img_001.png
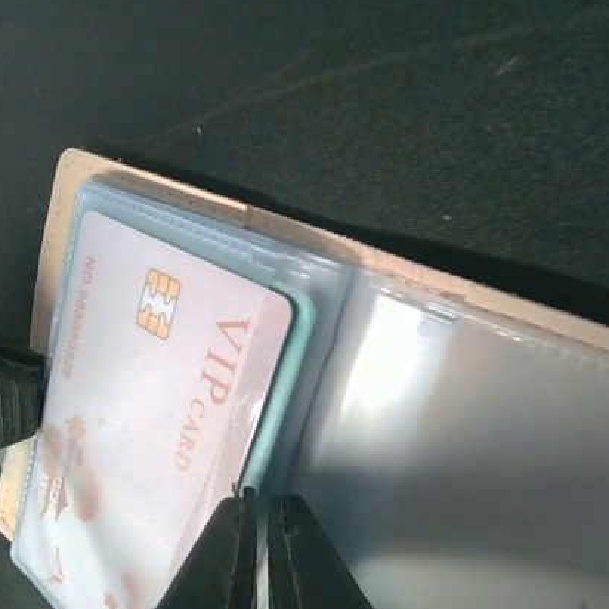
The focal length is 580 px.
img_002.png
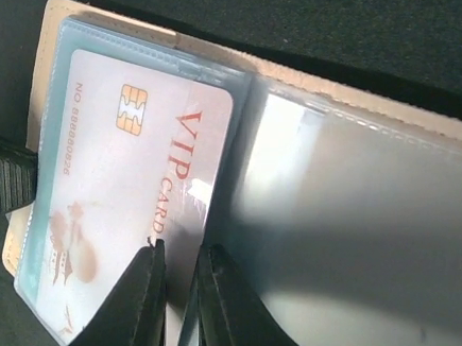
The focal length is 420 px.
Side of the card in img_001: left.
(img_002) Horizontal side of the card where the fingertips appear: right
